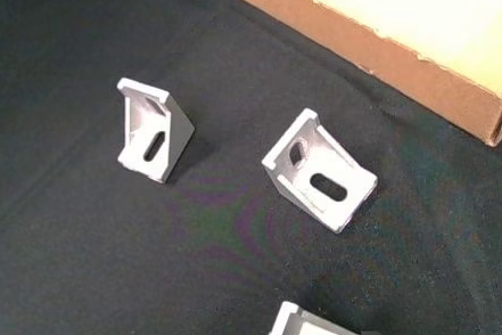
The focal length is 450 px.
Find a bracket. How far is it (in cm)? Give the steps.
Location: (312, 171)
Edge pixels: (294, 204), (341, 147)
Apparent size = √((341 - 294)² + (204 - 147)²) = 74 px
Real size ≈ 3.6 cm
Distance from the camera = focal length × real size / apparent size = 450 × 3.6 / 74 = 21.9 cm
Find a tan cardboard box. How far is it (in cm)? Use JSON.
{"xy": [469, 15], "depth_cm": 25.1}
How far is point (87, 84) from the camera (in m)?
0.320
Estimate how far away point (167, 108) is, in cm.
24.5
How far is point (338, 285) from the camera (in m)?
0.220
